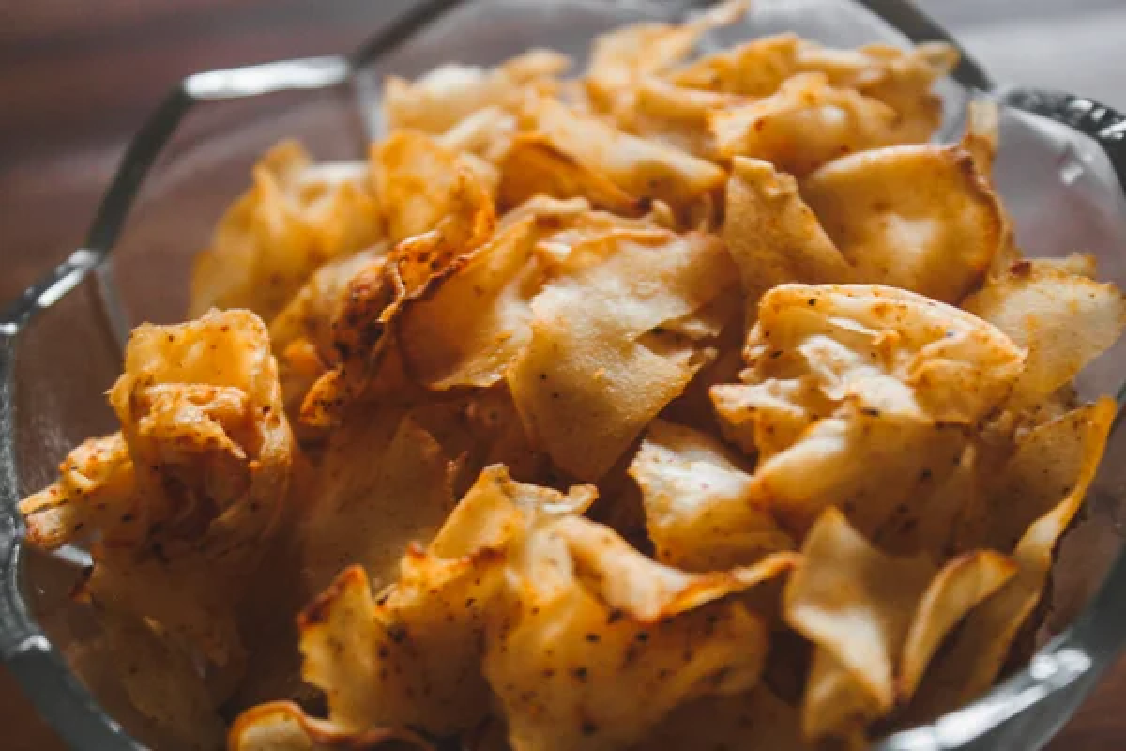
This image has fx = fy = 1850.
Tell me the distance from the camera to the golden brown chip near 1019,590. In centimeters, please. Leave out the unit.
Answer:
21.8
